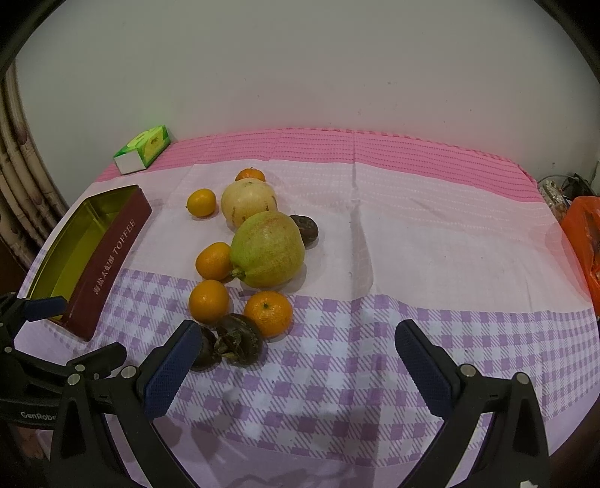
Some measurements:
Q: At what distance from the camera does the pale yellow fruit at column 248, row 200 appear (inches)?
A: The pale yellow fruit at column 248, row 200 sits about 9.2 inches away.
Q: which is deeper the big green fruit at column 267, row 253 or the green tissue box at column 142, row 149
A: The green tissue box is the more distant one.
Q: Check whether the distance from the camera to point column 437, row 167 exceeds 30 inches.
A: Nope.
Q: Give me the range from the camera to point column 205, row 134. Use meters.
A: 0.471 meters from the camera.
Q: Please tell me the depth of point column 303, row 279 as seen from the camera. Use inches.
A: About 8.5 inches.
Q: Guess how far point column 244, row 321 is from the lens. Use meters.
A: Somewhere near 0.153 meters.
